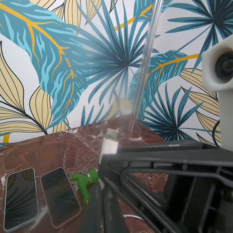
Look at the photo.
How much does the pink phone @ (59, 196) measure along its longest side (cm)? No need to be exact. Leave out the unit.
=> 15
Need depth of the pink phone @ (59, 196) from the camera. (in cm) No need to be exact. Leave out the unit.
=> 36
